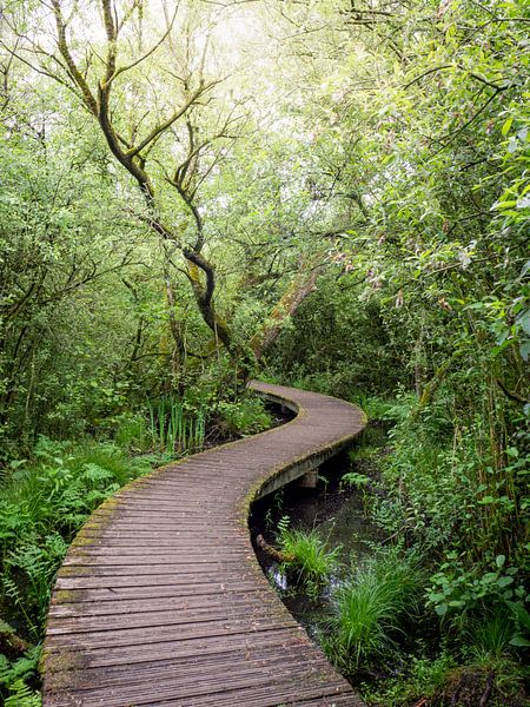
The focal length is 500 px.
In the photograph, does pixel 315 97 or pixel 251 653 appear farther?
pixel 315 97

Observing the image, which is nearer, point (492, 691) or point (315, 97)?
point (492, 691)

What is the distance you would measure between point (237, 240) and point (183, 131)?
271 cm

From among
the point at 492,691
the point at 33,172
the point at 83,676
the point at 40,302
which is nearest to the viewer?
the point at 83,676

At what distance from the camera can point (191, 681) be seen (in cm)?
267

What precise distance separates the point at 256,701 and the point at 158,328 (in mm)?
7926

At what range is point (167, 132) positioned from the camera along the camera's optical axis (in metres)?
9.53

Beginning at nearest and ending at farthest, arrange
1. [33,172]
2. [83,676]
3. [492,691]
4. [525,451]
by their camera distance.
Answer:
[83,676] → [492,691] → [525,451] → [33,172]

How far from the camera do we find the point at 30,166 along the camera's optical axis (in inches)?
222

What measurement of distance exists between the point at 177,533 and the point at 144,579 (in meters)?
0.93

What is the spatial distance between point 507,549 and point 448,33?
11.8ft

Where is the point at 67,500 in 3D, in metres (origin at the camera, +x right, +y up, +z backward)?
(-2.13, -1.58, -5.40)

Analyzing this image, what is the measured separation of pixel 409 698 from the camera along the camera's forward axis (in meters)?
3.33

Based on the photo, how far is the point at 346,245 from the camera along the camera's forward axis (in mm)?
6895

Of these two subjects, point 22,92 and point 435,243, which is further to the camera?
point 22,92

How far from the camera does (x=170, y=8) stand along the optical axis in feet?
23.7

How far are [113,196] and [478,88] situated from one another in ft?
17.6

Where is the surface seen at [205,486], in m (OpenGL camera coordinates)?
(-0.73, -1.62, -6.12)

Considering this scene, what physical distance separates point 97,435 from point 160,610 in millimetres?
5239

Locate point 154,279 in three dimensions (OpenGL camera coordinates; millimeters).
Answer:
(-2051, 1371, -9312)

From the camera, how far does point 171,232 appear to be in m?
7.95

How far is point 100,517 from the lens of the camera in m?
4.89

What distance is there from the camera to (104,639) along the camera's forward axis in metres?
2.97
